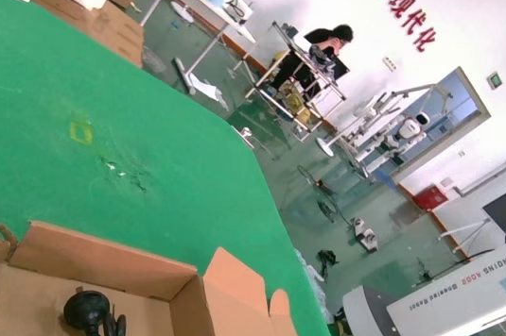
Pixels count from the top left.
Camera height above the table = 29.4 cm
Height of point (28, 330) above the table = 0.0 cm
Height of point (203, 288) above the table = 5.2 cm
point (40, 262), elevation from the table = 1.8 cm
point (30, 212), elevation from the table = 0.0 cm
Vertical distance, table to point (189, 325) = 2.4 cm
